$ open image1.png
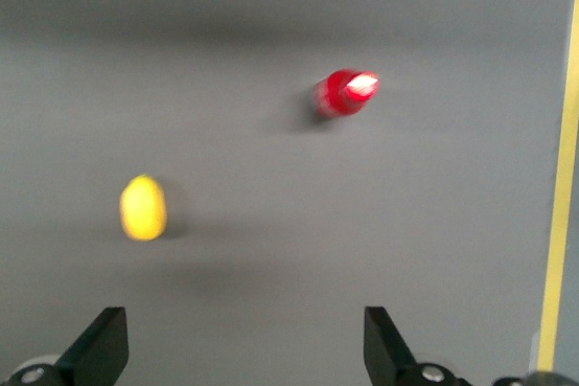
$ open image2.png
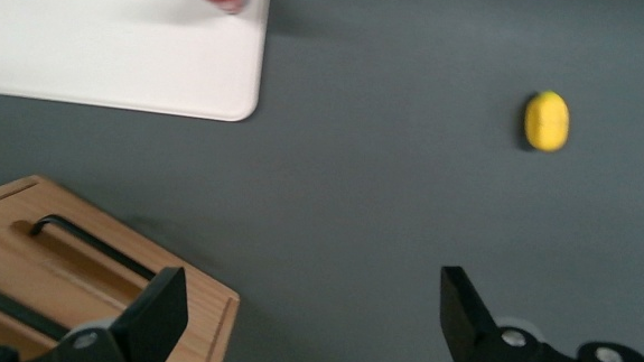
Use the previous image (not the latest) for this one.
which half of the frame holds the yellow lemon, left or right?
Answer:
left
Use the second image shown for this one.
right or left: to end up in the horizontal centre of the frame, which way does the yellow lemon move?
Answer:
left
